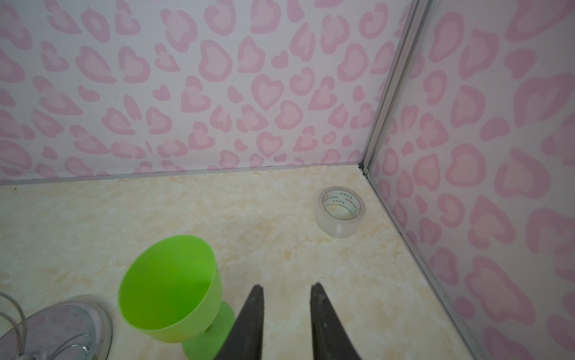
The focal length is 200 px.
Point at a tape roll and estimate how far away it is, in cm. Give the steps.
Location: (340, 206)
Edges: (328, 234), (349, 189)
Apparent span = √((349 - 328)² + (234 - 189)²) = 50 px
Actual span ≈ 10.7 cm
Distance = focal length × actual span / apparent span = 200 × 10.7 / 50 = 42.8 cm
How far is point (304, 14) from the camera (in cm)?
38.6
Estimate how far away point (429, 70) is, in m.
0.40
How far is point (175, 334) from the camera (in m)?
0.17
